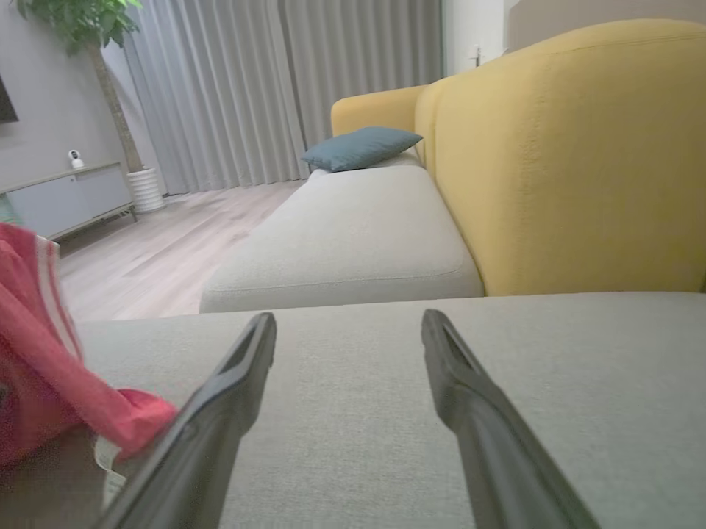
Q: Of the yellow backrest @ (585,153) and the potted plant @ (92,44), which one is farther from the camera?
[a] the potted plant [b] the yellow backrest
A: [a] the potted plant
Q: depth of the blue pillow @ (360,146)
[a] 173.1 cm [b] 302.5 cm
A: [a] 173.1 cm
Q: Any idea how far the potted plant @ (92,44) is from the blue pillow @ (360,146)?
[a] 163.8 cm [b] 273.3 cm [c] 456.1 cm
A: [b] 273.3 cm
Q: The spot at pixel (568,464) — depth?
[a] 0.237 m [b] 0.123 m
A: [a] 0.237 m
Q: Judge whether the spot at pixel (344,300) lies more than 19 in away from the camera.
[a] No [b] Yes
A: [b] Yes
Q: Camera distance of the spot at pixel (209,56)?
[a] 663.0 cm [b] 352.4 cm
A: [b] 352.4 cm
